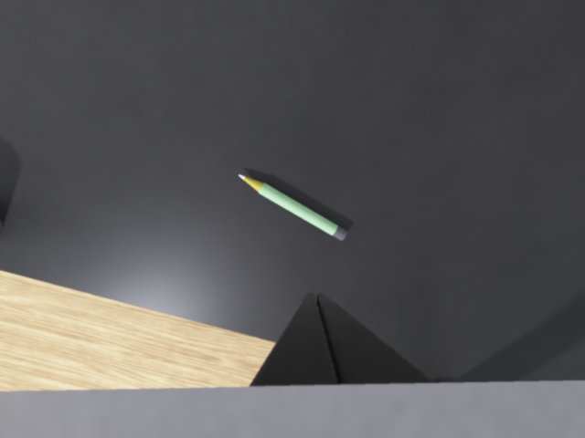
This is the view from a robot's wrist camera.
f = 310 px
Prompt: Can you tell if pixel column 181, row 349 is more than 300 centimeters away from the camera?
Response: no

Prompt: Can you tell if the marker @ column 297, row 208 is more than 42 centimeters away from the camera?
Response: no

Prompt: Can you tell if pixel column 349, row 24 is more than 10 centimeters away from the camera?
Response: yes

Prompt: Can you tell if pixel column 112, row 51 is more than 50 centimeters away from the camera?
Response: no

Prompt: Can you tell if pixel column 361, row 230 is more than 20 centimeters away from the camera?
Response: yes

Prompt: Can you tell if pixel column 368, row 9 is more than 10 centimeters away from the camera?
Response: yes

